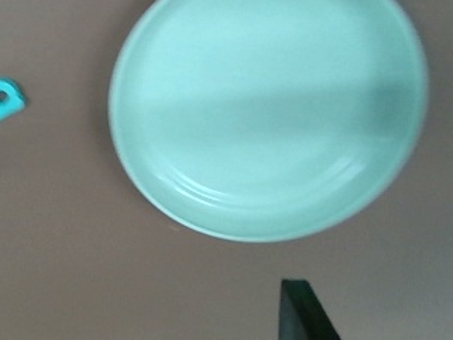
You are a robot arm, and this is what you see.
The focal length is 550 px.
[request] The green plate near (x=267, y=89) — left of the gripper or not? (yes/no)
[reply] No.
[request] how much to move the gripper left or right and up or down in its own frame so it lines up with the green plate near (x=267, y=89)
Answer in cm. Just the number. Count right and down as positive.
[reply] (8, -4)
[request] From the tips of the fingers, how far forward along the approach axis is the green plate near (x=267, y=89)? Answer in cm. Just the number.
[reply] 21
